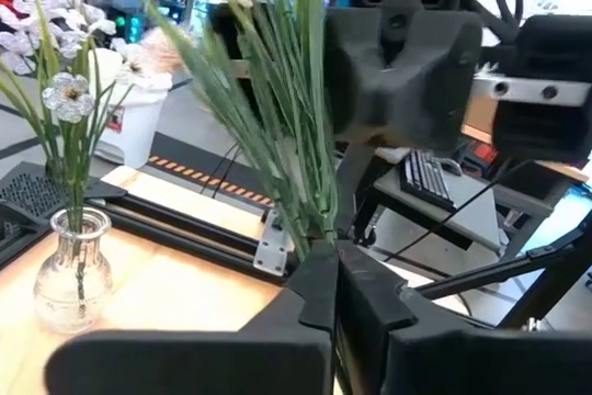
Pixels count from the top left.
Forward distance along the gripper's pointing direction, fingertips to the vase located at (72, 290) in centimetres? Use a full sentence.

For the fingertips to be even with the vase located at (72, 290), the arm must advance 20.6 centimeters.

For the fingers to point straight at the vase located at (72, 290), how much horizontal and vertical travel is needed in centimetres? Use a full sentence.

The horizontal and vertical correction to target the vase located at (72, 290) is 24.1 centimeters left and 15.0 centimeters down.

